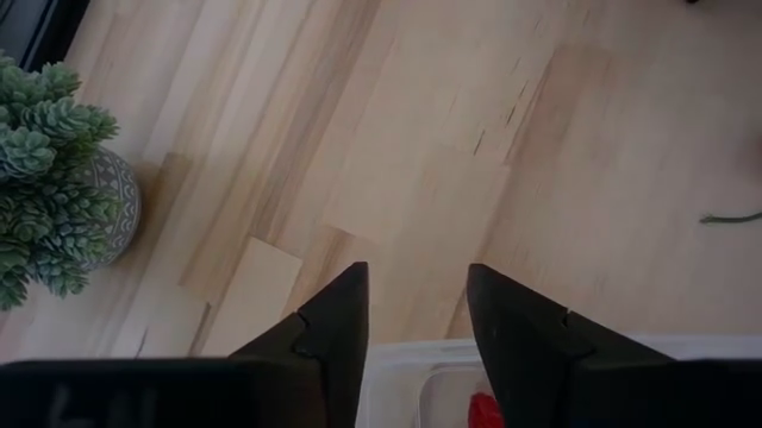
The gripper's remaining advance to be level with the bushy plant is 9.5 cm.
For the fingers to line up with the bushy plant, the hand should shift 18.4 cm to the left.
